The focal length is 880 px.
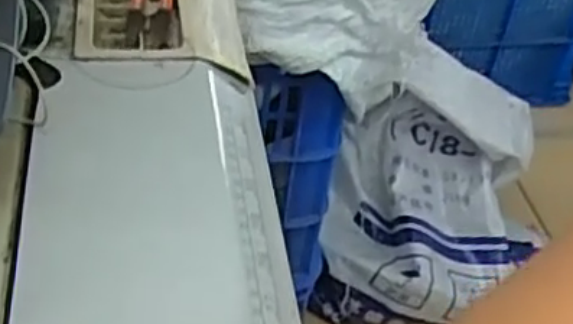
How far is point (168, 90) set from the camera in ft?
1.53

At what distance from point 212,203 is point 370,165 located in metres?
0.84

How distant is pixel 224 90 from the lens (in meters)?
0.49

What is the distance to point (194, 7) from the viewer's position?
0.53 m

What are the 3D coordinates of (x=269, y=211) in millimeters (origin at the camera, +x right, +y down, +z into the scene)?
(-9, 24, 432)

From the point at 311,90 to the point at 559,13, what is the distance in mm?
877

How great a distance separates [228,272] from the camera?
0.39 meters

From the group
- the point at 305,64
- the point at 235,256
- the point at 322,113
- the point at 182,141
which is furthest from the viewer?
the point at 322,113

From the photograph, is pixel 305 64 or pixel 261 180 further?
pixel 305 64

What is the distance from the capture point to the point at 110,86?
0.47 meters

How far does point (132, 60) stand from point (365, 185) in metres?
0.81

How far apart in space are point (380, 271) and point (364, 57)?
0.47 m

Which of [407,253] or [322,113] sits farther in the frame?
[407,253]

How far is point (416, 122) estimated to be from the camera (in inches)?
48.29

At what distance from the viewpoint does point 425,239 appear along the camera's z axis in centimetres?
117.0

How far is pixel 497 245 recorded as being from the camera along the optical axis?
3.966 feet

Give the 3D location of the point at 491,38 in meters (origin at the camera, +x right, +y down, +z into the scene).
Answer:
(0.353, -0.213, 1.525)

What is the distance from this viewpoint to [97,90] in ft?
1.51

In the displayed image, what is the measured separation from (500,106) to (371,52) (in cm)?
47.7

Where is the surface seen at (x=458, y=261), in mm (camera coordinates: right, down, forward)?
(228, 131, 1188)

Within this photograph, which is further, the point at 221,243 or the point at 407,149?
the point at 407,149

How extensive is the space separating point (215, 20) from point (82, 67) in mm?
95

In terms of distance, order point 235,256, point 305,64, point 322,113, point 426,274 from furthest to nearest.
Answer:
point 426,274 → point 322,113 → point 305,64 → point 235,256
